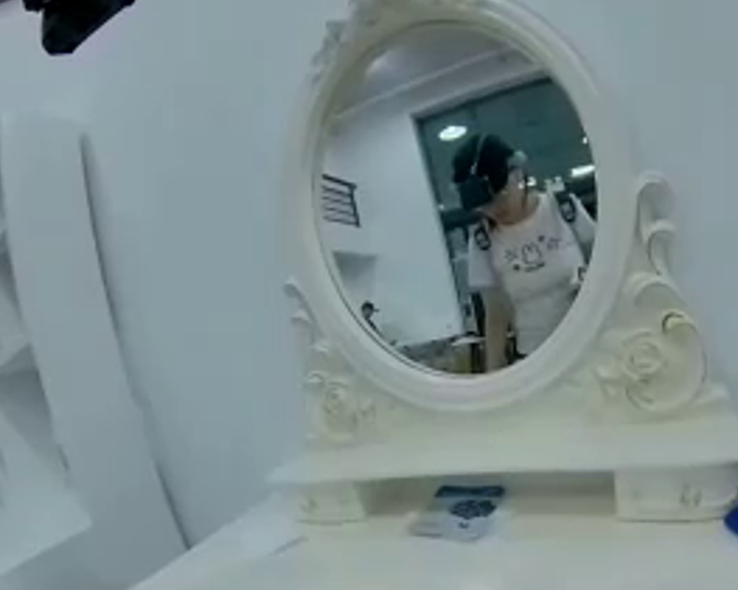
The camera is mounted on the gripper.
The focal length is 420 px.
Relative to the camera, the point at (211, 279) sits at a depth of 94 centimetres.
The camera's distance to the point at (166, 546) comes out to 105 centimetres.
The distance from the camera to the point at (116, 484) is 100 centimetres.
